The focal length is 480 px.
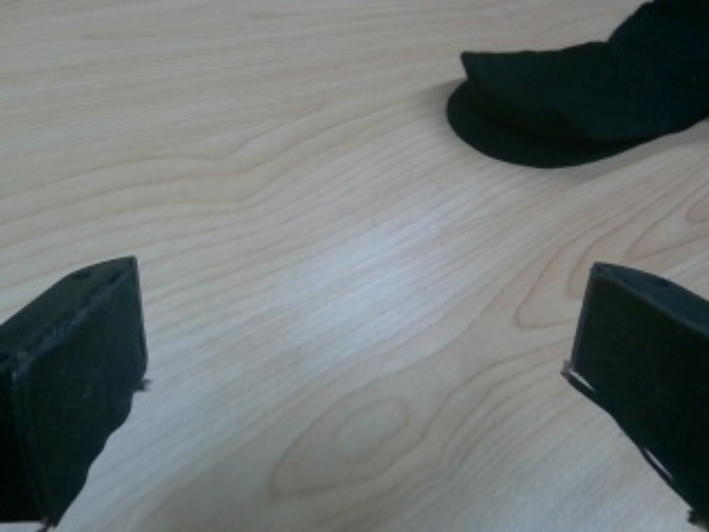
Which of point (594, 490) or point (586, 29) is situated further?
point (586, 29)

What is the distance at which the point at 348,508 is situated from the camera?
4.71 inches

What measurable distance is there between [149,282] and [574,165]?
198 millimetres

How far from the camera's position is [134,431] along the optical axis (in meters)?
0.12

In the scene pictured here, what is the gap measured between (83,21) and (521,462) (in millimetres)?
280

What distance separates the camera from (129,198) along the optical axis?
0.554 ft

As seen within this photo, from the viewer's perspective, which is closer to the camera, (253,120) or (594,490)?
(594,490)

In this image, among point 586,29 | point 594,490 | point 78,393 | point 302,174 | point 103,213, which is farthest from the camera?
point 586,29

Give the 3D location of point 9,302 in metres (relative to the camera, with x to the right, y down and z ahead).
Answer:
(-0.103, 0.011, 0.134)

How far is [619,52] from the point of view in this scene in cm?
30.3

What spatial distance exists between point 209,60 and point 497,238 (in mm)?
164

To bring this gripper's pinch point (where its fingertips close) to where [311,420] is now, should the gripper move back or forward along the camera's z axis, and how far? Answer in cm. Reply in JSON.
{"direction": "forward", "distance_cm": 1.8}

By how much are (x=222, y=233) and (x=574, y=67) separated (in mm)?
226

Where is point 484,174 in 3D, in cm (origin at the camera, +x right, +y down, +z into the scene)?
(5.7, -4.1, 21.9)

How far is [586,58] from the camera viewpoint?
0.29 meters

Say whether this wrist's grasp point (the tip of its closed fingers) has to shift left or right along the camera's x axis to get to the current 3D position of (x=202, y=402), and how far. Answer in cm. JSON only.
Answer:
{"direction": "left", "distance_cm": 4.2}

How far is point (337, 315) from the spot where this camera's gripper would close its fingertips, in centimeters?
4.3

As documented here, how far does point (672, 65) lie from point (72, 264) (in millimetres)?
340

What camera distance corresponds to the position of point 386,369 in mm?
147

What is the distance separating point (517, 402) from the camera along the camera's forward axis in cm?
14.9

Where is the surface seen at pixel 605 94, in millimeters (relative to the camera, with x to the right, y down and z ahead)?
(134, -92, 268)

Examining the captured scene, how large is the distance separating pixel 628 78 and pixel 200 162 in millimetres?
245

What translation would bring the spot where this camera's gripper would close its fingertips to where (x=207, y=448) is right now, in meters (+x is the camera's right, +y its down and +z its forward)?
(-0.038, 0.040, 0.007)

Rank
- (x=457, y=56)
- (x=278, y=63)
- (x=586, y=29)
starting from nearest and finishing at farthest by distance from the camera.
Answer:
(x=278, y=63) < (x=457, y=56) < (x=586, y=29)

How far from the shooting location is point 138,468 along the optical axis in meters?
0.12

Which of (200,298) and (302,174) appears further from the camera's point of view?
(302,174)

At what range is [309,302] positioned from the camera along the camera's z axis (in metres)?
0.16
